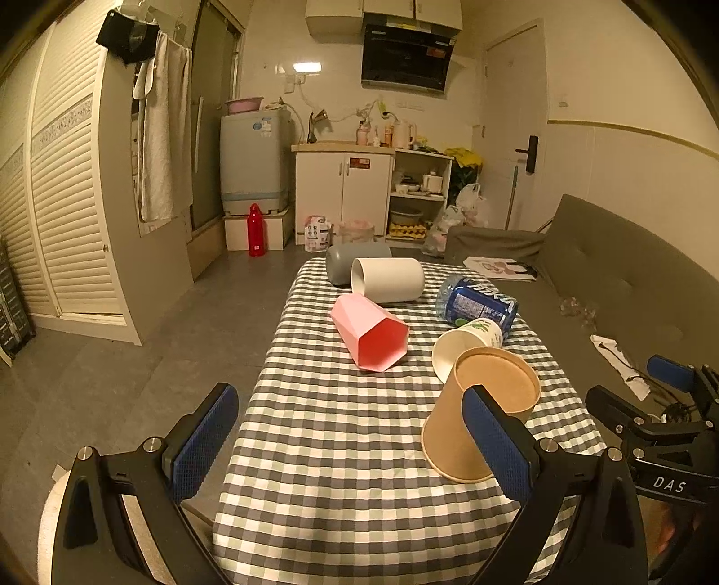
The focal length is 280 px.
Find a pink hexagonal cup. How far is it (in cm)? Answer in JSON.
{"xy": [373, 336], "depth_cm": 27.5}
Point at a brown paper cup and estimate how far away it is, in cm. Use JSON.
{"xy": [450, 449], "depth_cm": 18.0}
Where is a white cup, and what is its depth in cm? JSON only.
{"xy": [480, 332], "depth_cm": 25.6}
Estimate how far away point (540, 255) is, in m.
1.130
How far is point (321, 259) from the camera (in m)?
0.566
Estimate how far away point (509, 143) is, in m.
1.467
